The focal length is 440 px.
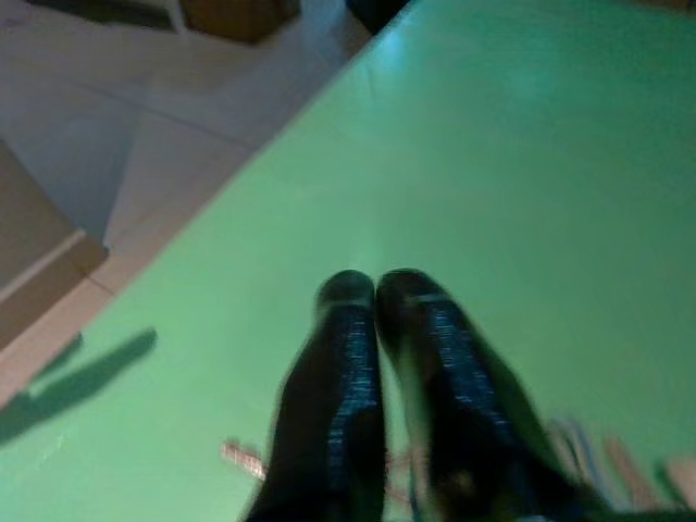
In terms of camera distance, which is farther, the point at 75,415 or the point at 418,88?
the point at 418,88

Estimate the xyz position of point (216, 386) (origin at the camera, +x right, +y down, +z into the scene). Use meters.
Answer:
(-0.059, 0.056, 0.195)

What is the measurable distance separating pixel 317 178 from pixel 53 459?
0.629ft

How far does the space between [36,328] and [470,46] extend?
95.2cm

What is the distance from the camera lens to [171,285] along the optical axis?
228mm

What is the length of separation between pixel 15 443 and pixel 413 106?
0.299 meters

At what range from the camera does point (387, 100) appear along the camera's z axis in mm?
321

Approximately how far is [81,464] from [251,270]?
0.366 ft

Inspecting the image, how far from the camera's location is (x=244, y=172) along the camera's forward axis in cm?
27.8

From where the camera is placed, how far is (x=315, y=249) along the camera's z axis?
24.0 cm

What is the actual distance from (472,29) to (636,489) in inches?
14.41

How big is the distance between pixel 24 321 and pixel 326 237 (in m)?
0.948

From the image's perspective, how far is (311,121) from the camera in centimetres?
30.8

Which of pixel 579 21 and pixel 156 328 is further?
pixel 579 21

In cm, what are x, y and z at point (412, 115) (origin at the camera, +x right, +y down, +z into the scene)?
(4.5, -10.4, 31.1)

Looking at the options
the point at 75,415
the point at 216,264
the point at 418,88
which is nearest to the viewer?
the point at 75,415

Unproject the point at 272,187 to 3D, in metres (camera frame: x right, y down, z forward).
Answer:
(-0.048, -0.045, 0.270)

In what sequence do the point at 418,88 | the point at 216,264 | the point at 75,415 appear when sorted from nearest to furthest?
1. the point at 75,415
2. the point at 216,264
3. the point at 418,88

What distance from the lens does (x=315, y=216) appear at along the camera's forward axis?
0.254 metres

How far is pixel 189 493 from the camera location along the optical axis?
16.9cm

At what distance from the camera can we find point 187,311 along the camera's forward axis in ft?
0.717

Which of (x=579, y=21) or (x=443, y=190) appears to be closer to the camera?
(x=443, y=190)

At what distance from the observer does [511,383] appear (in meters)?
0.067
